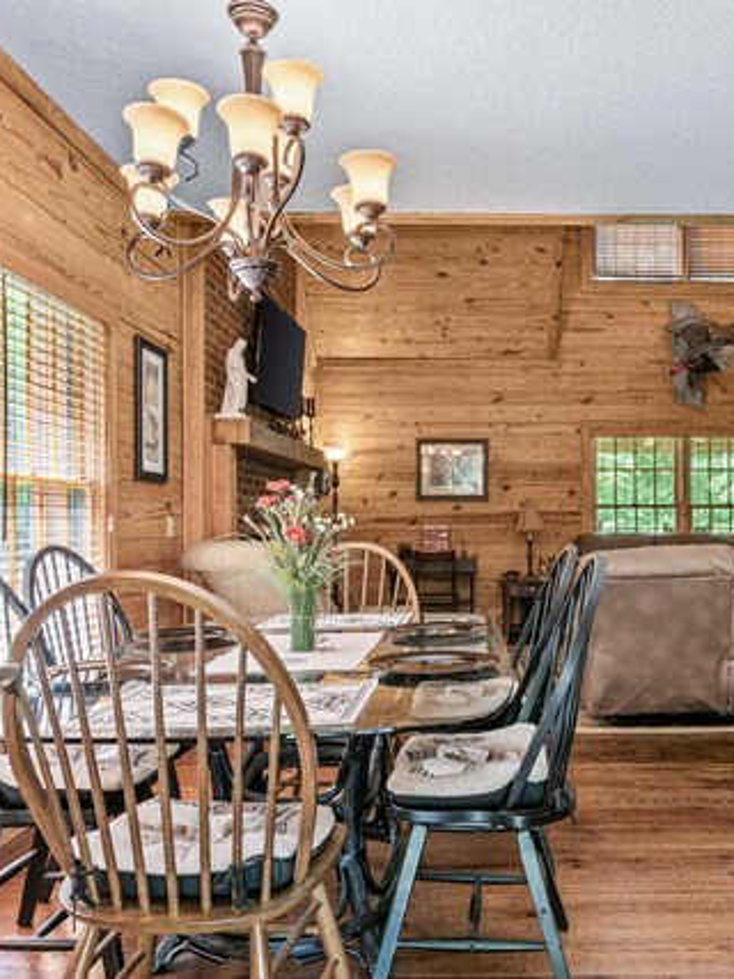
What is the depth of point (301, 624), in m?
2.516
